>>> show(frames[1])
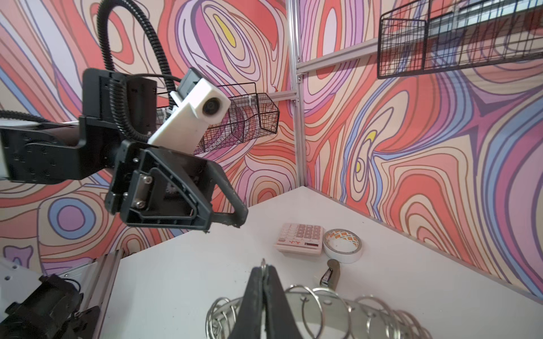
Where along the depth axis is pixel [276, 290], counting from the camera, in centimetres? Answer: Pixel [276, 290] sits about 7.5 centimeters away.
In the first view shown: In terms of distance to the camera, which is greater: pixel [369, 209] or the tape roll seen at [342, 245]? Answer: It's pixel [369, 209].
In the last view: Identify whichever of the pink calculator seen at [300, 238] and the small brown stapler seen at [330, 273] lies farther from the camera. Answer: The pink calculator lies farther out.
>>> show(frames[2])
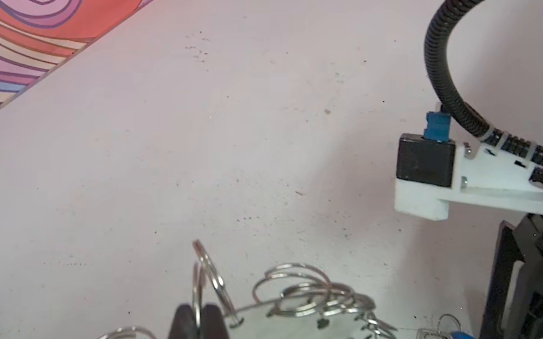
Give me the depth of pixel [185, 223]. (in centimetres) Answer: It's about 39.6 centimeters away.
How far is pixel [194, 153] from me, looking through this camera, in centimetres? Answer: Approximately 44.7 centimeters.
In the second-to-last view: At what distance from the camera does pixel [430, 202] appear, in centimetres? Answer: That's 46.7 centimeters.
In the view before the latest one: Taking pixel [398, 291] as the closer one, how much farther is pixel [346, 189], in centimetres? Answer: Approximately 31.8 centimeters.
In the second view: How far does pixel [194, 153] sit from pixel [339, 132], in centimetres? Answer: Close to 15.8 centimeters.
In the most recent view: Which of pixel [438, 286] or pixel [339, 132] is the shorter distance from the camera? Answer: That would be pixel [438, 286].
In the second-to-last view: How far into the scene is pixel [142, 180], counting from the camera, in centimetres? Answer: It's roughly 16.3 centimeters from the lens.
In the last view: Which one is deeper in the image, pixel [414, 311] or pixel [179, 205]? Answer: Pixel [179, 205], by depth.
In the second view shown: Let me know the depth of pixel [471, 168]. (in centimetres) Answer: That's 27.0 centimeters.
